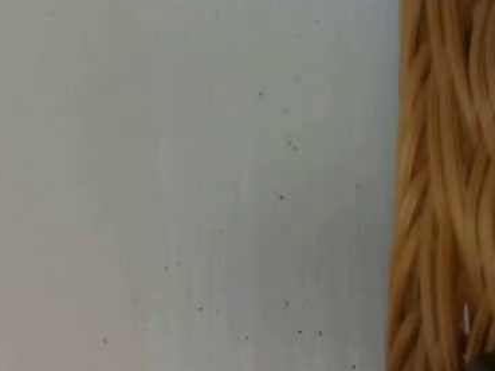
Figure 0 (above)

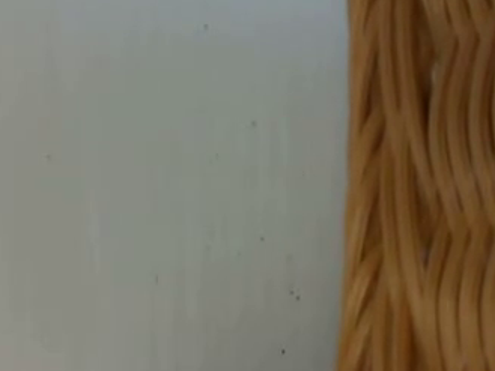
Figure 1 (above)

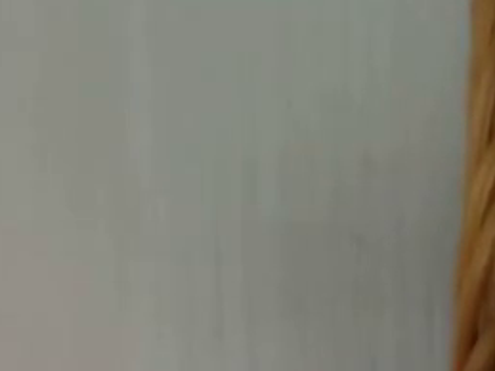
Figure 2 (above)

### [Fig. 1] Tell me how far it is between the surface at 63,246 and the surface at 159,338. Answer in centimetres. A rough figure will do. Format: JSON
{"value_cm": 3}

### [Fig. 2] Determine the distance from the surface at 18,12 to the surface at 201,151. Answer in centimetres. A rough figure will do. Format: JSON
{"value_cm": 4}

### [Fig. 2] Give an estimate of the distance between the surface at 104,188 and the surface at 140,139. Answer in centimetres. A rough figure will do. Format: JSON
{"value_cm": 1}

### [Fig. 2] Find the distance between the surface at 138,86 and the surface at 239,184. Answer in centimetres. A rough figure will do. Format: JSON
{"value_cm": 2}

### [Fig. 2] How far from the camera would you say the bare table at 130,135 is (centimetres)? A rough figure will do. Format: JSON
{"value_cm": 18}

